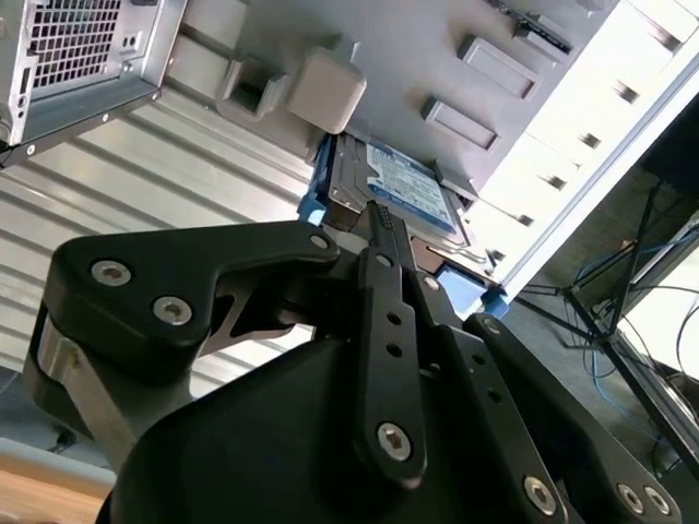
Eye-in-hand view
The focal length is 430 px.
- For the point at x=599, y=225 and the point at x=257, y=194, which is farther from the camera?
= point at x=599, y=225
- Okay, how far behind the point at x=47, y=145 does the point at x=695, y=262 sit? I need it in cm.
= 97.3
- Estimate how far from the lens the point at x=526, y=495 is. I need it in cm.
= 6.4
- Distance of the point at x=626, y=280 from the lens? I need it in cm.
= 109.5
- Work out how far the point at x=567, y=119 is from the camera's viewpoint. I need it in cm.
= 33.1
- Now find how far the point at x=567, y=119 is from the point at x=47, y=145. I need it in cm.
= 34.2
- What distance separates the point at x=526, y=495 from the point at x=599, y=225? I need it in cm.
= 143.0
